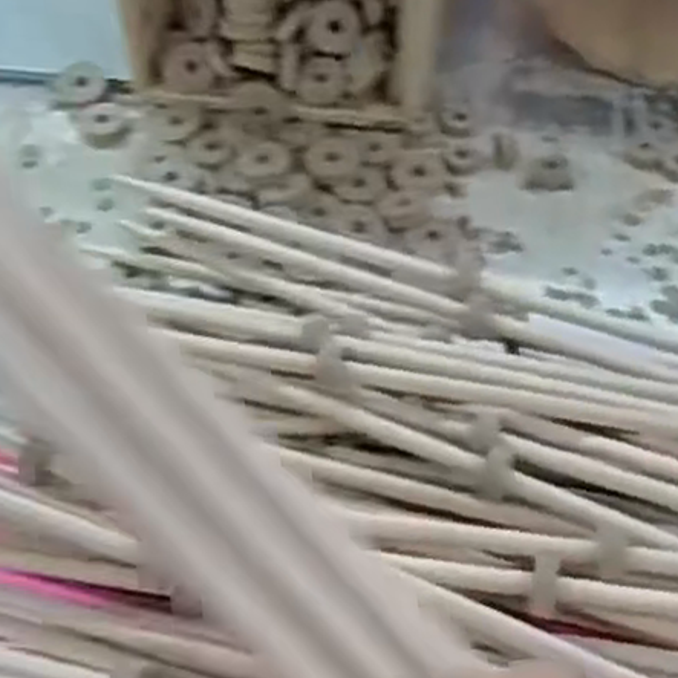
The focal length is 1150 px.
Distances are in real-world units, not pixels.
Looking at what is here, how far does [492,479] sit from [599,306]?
0.595ft

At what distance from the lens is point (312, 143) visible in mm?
750

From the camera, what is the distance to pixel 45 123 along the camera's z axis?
31.43 inches

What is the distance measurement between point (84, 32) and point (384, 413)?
450 millimetres

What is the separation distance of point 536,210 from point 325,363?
24.5cm

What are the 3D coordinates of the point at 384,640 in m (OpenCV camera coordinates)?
(0.013, 0.081, 0.312)

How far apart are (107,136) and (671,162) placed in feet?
1.246

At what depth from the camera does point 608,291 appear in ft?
2.233

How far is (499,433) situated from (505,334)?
0.286 ft

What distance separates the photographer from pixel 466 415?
1.818 ft

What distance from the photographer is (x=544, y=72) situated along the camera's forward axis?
0.818 meters

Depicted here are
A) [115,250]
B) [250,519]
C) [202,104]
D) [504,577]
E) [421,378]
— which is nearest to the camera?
[250,519]

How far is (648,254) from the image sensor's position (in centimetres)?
70.2

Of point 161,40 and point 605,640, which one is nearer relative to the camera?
point 605,640

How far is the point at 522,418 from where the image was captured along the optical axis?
0.550m

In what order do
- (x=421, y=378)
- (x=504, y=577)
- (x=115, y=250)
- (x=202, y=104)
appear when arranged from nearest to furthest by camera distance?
(x=504, y=577)
(x=421, y=378)
(x=115, y=250)
(x=202, y=104)

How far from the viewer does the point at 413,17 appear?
2.360 feet

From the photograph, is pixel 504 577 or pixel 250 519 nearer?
pixel 250 519

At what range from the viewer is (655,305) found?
0.673m

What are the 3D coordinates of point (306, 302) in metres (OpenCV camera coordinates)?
(-0.018, -0.021, 0.652)

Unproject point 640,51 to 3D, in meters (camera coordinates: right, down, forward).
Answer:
(0.216, -0.206, 0.809)
